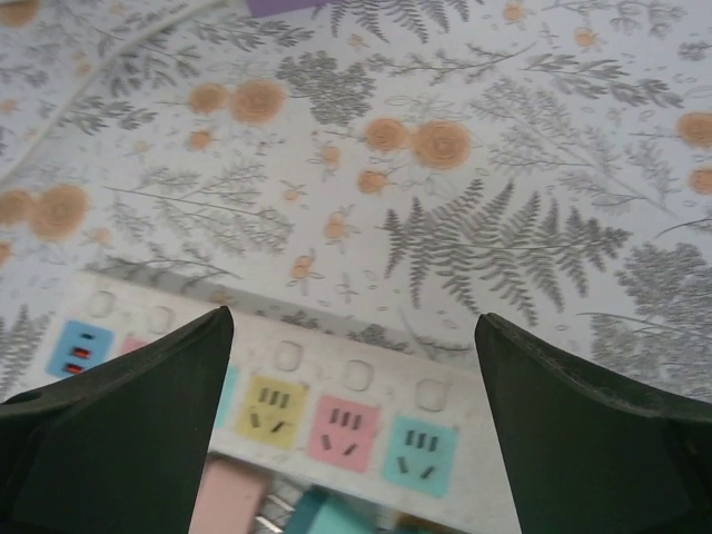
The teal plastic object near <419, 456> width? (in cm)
~3.4 centimetres.
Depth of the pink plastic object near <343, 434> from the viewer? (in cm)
~23.5 centimetres.
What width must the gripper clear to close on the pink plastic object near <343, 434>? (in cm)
~3.2 centimetres.
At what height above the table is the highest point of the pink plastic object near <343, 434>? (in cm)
~3.1 centimetres.
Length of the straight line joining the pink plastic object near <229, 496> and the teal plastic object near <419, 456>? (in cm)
~10.5 centimetres.
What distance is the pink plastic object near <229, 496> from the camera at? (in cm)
~23.5 centimetres.
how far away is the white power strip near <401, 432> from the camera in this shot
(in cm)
~23.2 centimetres.
